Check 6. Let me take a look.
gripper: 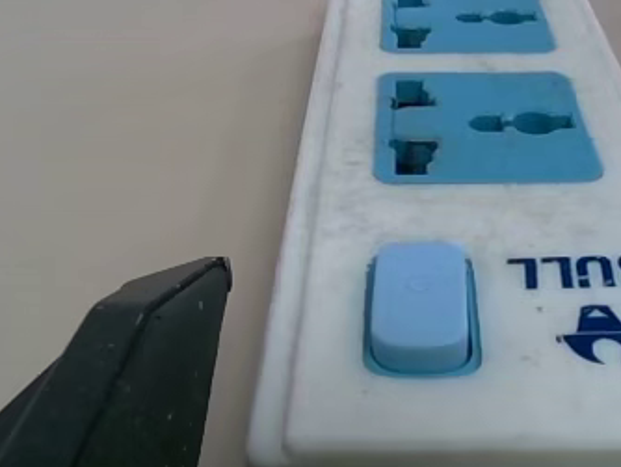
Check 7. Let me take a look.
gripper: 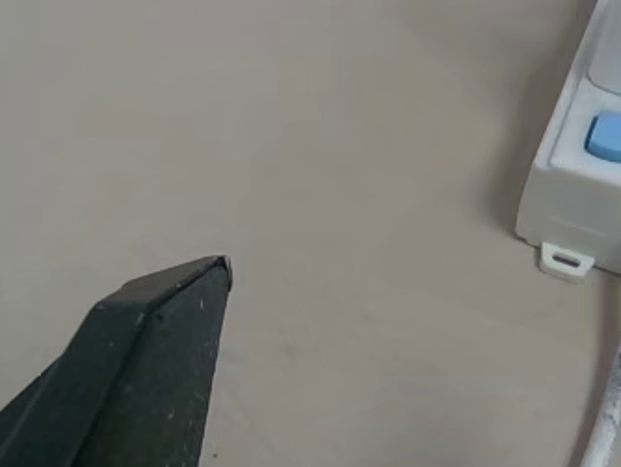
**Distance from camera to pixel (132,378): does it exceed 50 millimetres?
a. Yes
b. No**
a. Yes

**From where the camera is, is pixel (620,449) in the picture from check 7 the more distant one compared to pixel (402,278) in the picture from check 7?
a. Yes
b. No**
b. No

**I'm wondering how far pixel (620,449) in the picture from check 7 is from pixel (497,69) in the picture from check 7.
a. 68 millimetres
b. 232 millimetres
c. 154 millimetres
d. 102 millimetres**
c. 154 millimetres

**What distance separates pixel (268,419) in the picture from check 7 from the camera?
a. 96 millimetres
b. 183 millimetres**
b. 183 millimetres

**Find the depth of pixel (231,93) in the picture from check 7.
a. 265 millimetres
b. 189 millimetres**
a. 265 millimetres

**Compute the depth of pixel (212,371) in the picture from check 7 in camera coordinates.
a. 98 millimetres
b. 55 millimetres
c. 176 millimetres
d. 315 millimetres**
a. 98 millimetres

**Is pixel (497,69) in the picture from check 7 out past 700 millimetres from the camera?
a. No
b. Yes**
a. No

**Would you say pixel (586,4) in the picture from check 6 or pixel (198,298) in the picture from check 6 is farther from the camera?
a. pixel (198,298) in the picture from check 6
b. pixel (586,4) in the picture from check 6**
b. pixel (586,4) in the picture from check 6

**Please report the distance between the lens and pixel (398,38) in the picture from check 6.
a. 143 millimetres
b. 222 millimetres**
a. 143 millimetres

